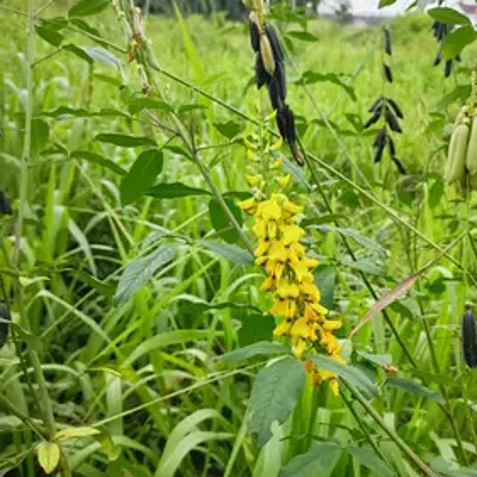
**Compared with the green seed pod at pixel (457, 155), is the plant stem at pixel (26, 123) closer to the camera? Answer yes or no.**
no

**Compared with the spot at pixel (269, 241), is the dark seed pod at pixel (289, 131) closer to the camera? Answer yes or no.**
no

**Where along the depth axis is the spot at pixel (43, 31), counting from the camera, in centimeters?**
65.1

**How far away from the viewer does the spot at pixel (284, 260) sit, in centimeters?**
52.0

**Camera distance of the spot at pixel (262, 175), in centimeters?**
54.0

